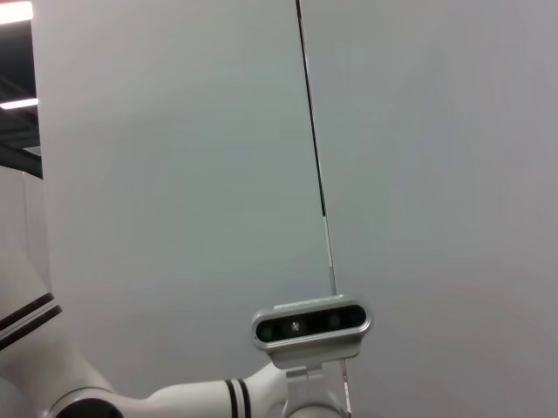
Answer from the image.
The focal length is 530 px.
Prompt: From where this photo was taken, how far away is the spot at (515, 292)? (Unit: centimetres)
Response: About 71.8 centimeters.

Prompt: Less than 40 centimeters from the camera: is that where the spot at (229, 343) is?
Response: No.

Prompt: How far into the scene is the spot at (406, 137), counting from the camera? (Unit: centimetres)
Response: About 73.1 centimeters.

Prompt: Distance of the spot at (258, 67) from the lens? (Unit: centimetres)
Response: About 74.6 centimeters.

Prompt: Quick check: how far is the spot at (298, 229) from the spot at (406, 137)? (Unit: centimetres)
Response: About 19.7 centimeters.

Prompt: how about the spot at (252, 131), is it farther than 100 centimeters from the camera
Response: No.

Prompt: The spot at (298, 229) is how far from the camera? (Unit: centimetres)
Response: About 72.1 centimeters.

